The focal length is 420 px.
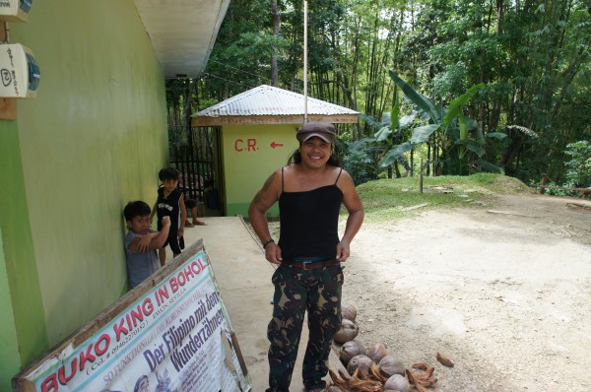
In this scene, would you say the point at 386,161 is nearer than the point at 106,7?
No

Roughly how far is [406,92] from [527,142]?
7.71 m

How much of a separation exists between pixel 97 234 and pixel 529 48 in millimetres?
14893

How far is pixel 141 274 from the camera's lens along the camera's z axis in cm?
328

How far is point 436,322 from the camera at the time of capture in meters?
4.40

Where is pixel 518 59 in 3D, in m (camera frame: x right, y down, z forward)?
(7.68, -4.69, 14.58)

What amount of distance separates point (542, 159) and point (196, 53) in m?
12.9

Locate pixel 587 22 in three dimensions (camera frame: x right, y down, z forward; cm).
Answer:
(911, -542, 1322)

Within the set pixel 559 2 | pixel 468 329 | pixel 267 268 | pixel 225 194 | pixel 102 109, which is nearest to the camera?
pixel 102 109

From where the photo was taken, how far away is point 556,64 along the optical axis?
46.8ft

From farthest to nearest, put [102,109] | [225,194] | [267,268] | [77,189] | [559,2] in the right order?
1. [559,2]
2. [225,194]
3. [267,268]
4. [102,109]
5. [77,189]

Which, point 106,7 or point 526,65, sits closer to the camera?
point 106,7

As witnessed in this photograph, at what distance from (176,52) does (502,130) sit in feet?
43.2

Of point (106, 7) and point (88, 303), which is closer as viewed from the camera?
point (88, 303)

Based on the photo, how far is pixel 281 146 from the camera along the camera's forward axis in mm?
10055

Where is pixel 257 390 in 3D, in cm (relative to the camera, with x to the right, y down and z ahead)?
(-24, 122, 266)

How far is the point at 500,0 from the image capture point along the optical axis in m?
14.2

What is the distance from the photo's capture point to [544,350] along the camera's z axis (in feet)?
12.5

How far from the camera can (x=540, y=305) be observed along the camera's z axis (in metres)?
4.72

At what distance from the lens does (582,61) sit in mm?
13969

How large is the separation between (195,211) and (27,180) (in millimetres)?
5964

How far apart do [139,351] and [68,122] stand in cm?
115

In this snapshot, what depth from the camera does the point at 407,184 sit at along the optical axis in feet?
40.4
